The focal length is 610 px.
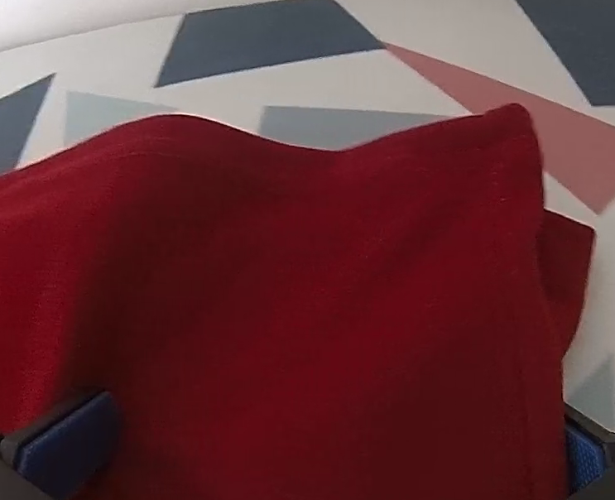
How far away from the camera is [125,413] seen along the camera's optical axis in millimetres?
135

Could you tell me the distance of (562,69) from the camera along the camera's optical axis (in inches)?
12.11

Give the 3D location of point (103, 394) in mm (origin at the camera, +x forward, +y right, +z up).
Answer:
(129, -45, -32)

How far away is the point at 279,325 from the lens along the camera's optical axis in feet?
0.49

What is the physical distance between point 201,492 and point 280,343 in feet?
0.13

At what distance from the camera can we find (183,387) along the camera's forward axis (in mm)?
140

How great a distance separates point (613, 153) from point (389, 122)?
10.7 cm

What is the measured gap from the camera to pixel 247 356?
0.473 feet

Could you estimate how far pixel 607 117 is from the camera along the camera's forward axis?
277 mm

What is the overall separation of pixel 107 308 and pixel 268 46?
0.24m

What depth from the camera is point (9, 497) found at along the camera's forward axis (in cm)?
7.1

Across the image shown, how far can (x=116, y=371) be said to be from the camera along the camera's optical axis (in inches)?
5.46

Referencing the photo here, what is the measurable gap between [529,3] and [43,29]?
0.34 metres

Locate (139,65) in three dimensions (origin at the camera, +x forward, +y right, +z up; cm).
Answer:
(34.5, -9.9, 10.8)

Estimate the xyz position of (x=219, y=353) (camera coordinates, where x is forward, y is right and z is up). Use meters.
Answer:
(0.144, -0.021, -0.024)

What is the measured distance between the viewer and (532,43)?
328 mm
